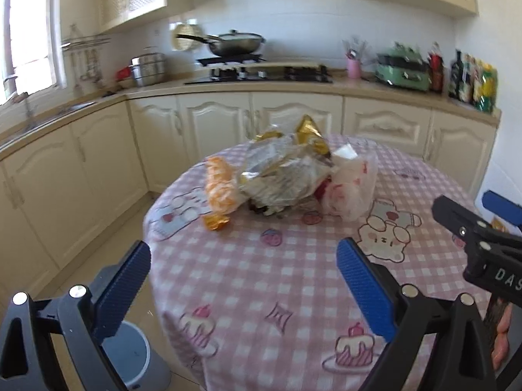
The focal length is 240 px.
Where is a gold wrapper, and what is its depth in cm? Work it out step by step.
Pixel: (213, 221)
Edges: (203, 221), (229, 221)
Size in pixels = 229 - 203 = 26 px
Real size ≈ 3.5 cm
Distance from the camera = focal length × real size / size in pixels = 240 × 3.5 / 26 = 32.3 cm
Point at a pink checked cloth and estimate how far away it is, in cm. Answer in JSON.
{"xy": [258, 311], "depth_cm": 19.0}
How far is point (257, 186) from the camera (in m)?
0.282
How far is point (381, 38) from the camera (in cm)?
108.5
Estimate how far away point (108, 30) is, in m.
1.407
